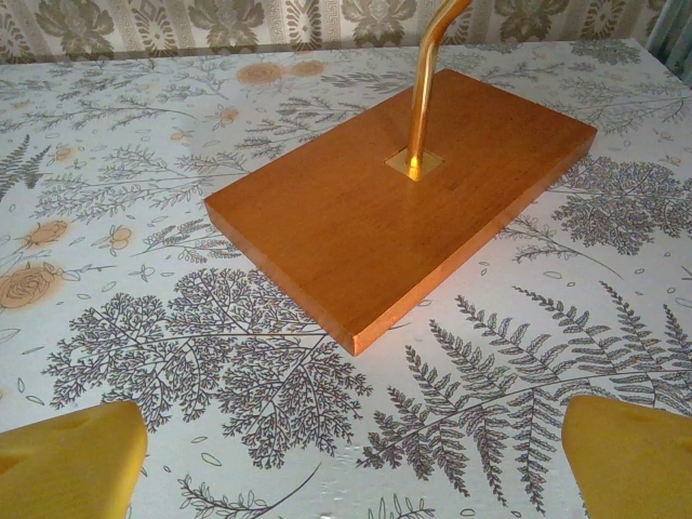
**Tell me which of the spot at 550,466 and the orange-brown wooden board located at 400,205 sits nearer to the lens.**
The spot at 550,466 sits closer.

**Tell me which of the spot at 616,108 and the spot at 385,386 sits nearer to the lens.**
The spot at 385,386 sits closer.

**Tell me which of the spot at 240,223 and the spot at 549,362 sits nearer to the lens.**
The spot at 549,362 sits closer.

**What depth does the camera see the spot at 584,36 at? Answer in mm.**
Depth: 408 mm.

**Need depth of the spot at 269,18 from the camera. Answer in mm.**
The spot at 269,18 sits about 390 mm away.

